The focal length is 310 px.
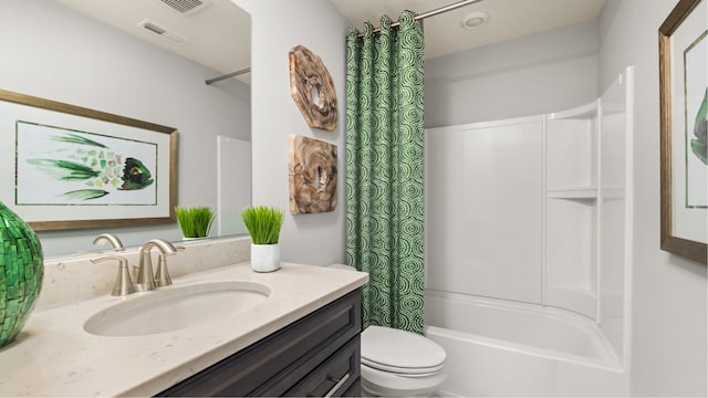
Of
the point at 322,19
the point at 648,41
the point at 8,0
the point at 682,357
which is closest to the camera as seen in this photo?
the point at 8,0

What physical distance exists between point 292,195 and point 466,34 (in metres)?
1.84

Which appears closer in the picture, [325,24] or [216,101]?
[216,101]

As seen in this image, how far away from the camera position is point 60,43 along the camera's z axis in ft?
2.61

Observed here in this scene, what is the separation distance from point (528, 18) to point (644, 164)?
4.59 ft

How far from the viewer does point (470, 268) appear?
2.45 meters

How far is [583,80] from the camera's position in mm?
2207

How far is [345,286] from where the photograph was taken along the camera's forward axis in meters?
0.99

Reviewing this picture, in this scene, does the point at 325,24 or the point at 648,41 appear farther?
the point at 325,24

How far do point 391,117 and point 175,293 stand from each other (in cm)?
156

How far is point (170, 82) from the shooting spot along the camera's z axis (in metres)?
1.06

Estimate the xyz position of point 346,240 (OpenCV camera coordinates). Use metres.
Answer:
(-0.05, 0.28, 2.09)

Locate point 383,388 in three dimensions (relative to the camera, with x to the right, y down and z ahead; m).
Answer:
(0.13, 0.84, 1.37)

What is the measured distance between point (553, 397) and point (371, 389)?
0.92m

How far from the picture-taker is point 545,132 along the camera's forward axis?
2223 mm

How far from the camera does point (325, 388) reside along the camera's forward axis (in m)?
0.88

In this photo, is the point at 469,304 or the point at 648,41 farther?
the point at 469,304

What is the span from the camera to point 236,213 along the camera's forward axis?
1.33 m

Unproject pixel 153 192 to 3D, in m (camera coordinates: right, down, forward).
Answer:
(-0.66, -0.02, 1.01)

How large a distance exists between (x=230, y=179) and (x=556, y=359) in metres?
1.76

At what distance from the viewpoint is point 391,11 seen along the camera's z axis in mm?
2057

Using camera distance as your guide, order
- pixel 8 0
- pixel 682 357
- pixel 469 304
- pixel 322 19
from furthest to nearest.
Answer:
pixel 469 304, pixel 322 19, pixel 682 357, pixel 8 0

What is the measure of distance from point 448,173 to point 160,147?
2.07 metres
